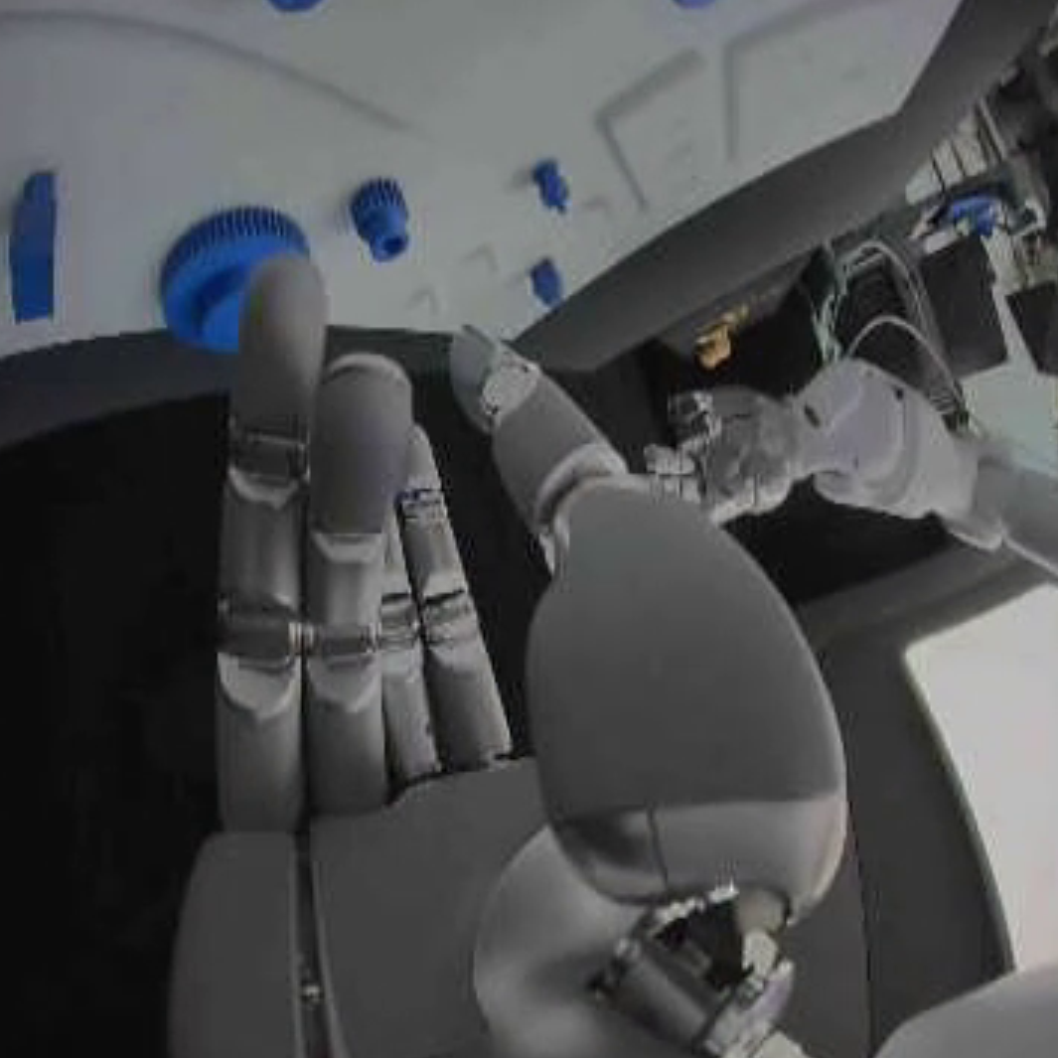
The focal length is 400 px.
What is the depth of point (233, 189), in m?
0.095
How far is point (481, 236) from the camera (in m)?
0.198
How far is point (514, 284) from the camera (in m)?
0.268
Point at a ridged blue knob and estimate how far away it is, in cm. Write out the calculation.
Pixel: (377, 213)
Opposite edges: (379, 180), (379, 260)
Span in pixels = 260 - 180 = 80 px
Physical span ≈ 2.7 cm
Depth = focal length × physical span / span in pixels = 400 × 2.7 / 80 = 13.5 cm
